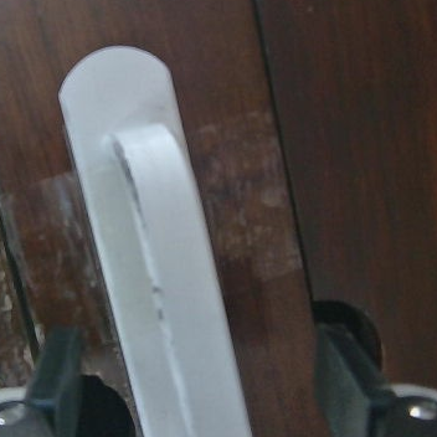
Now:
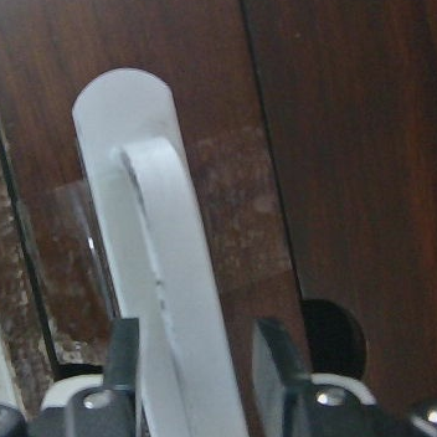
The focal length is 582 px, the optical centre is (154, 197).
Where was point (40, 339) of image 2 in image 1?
[25, 348]
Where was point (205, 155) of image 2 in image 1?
[207, 143]
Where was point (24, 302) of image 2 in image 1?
[7, 307]
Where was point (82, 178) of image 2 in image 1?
[70, 169]
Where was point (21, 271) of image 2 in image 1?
[4, 273]
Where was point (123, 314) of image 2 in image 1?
[117, 321]
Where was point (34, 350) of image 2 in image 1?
[19, 360]
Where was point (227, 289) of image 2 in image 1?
[232, 291]
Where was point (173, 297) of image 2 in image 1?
[172, 306]
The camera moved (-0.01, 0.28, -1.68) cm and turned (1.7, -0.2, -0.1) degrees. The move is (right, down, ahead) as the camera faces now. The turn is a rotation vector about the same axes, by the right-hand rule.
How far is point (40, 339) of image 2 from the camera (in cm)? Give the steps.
Same point in image 1: (25, 348)
Lens distortion: small
With the camera's turn undone = (25, 348) rotated by (-1.7, 0.2, 0.1) degrees = (26, 366)
Disparity in y = 366 - 339 = 27 px
Pixels from centre = 366 - 197 = 169 px
Depth = (focal length * move down - pixels from centre * move ahead) / disparity = (582 * 0.28 - 169 * (-1.68)) / 27 = (162.96 - (-283.92)) / 27 = 446.88 / 27 = 16.6 cm
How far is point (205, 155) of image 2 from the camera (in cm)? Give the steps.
Same point in image 1: (207, 143)
Lens distortion: small
With the camera's turn undone = (207, 143) rotated by (-1.7, 0.2, 0.1) degrees = (209, 160)
Disparity in y = 160 - 155 = 5 px, too small to triangulate
Depth by eye ~ 17.4 cm
